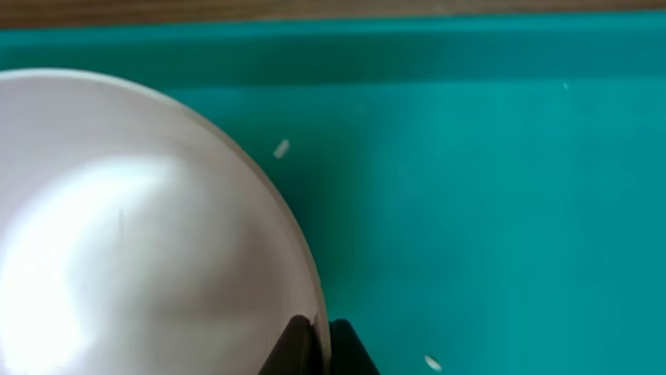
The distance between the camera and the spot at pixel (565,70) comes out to 12.1 cm.
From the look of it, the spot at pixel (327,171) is 12.4 cm from the camera.
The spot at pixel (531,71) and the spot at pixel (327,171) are 6.8 cm apart.
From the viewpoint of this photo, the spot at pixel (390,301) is 12.3 cm away.
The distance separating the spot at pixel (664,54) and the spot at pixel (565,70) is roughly 2.6 cm.
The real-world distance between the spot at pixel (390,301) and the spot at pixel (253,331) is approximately 4.2 cm.
